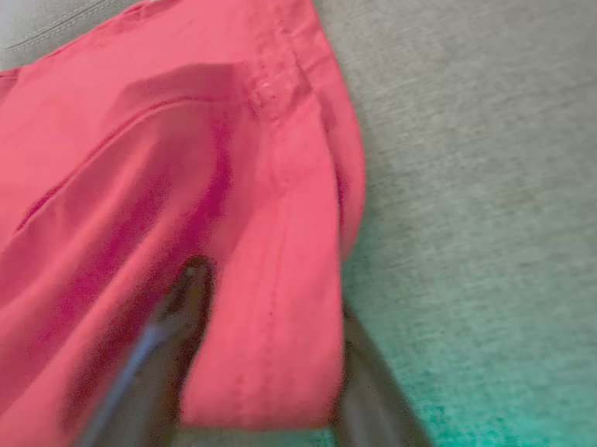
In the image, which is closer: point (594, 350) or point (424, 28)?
point (594, 350)

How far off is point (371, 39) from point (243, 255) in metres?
0.091

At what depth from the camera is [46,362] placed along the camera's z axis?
0.291 ft

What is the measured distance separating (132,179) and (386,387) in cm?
7.5

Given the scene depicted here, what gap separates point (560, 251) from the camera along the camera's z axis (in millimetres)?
89

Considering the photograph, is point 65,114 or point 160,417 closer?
point 160,417

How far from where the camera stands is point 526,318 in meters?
0.083

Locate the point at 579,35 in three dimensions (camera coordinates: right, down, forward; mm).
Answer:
(80, -53, 118)

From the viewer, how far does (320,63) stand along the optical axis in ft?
0.431

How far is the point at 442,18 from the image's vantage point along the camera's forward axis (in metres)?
0.135

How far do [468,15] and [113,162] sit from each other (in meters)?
0.122

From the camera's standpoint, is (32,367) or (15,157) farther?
(15,157)

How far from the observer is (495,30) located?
0.126 meters

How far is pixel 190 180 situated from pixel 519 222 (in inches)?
3.18

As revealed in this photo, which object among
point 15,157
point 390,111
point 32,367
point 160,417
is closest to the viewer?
point 160,417

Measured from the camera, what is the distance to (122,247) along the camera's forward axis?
9.4 centimetres

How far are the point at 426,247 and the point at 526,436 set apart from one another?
0.138 feet

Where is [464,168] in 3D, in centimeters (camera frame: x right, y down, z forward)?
(4.2, -1.4, 10.3)

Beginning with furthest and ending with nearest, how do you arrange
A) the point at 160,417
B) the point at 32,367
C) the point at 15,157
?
the point at 15,157, the point at 32,367, the point at 160,417

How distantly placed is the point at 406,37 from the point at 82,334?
0.437ft

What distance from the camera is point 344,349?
0.257 feet

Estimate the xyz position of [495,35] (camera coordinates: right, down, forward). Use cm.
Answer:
(6.0, -5.8, 12.5)

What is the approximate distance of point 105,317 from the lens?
0.085m
